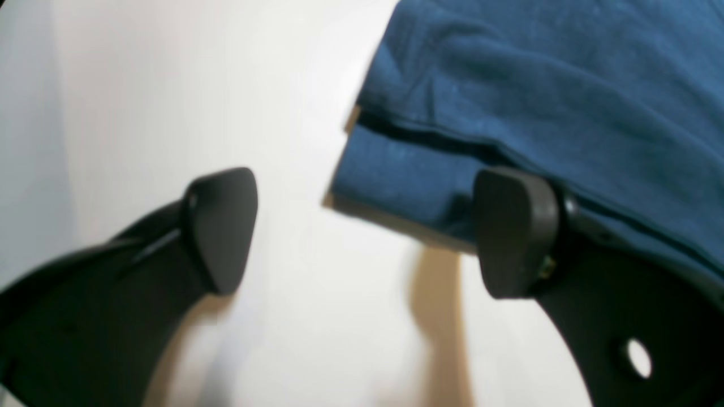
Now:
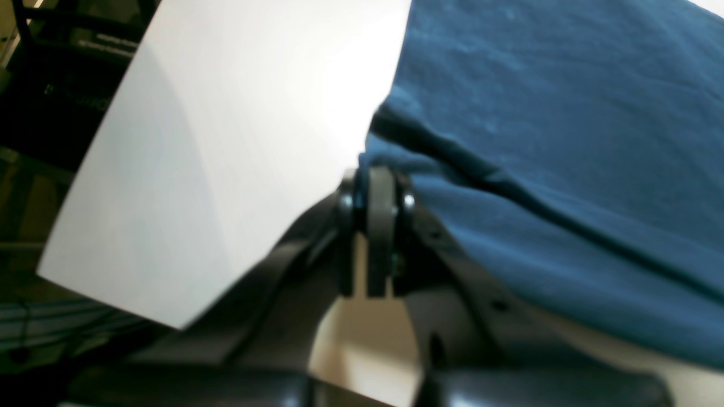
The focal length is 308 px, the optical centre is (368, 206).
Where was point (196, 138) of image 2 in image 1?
[67, 112]
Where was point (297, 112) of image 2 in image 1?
[265, 102]
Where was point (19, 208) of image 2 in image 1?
out of view
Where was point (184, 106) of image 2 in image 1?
[53, 44]
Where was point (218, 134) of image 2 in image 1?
[111, 112]
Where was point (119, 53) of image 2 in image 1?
out of view
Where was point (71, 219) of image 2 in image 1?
out of view
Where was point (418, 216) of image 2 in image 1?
on the gripper
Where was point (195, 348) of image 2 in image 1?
on the gripper
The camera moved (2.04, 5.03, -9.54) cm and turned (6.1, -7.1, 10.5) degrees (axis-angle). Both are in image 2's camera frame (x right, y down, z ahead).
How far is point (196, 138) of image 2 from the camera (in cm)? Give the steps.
Match in image 1: (67, 112)
Lens distortion: small
Without the rotation = (67, 112) rotated by (-6.1, 7.1, -10.5) degrees = (130, 200)
Parallax in x = 130 − 196 = -66 px
Pixels from centre = 130 − 368 = -238 px
Depth = (focal length × move right − pixels from centre × move ahead) ÷ parallax = (308 × 2.04 − (-238) × (-9.54)) ÷ (-66) = (628.32 − 2270.52) ÷ (-66) = -1642.2 ÷ (-66) = 24.9 cm
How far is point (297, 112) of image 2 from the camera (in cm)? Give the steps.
Match in image 1: (265, 102)
Lens distortion: small
Without the rotation = (265, 102) rotated by (-6.1, 7.1, -10.5) degrees = (295, 156)
Parallax in y = 156 − 112 = 44 px
Pixels from centre = 156 − 206 = -50 px
Depth = (focal length × move down − pixels from centre × move ahead) ÷ parallax = (308 × 5.03 − (-50) × (-9.54)) ÷ 44 = (1549.24 − 477) ÷ 44 = 1072.24 ÷ 44 = 24.4 cm
